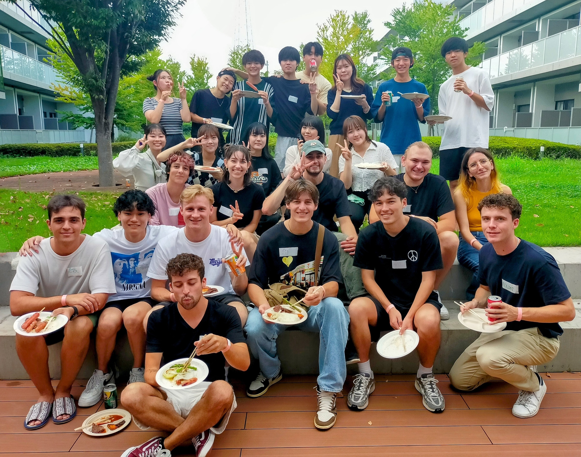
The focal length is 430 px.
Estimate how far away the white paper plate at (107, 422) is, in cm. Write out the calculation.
Endpoints: (82, 428), (131, 416)
True size ≈ 35.9 cm
Size in pixels = √((131 - 82)² + (428 - 416)²) = 50 px
Distance from the camera = focal length · true size / size in pixels = 430 · 35.9 / 50 = 308.7 cm
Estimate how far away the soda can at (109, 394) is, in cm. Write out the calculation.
Endpoints: (109, 383), (111, 408)
True size ≈ 19.2 cm
Size in pixels = √((111 - 109)² + (408 - 383)²) = 25 px
Distance from the camera = focal length · true size / size in pixels = 430 · 19.2 / 25 = 330.2 cm
